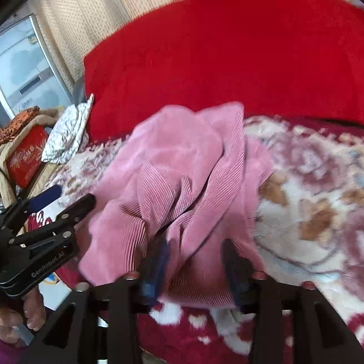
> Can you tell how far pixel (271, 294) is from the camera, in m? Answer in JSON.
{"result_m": 0.055}
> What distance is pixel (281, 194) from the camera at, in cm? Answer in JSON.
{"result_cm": 18.7}
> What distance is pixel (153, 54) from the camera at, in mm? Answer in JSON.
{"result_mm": 513}
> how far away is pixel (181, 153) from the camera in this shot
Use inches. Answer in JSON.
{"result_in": 7.6}
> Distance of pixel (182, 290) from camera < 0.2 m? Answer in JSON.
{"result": true}
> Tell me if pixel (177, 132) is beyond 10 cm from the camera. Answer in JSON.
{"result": true}
